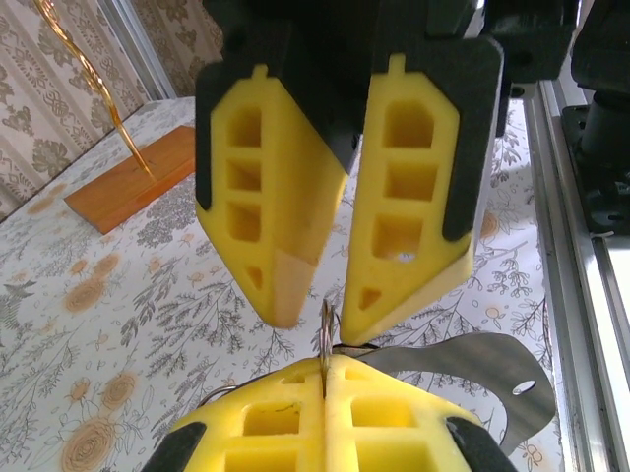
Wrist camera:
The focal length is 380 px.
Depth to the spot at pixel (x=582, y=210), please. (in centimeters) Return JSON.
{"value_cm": 33.1}
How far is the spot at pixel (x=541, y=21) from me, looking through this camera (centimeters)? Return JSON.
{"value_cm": 9.6}
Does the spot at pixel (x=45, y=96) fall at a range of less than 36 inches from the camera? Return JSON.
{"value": true}
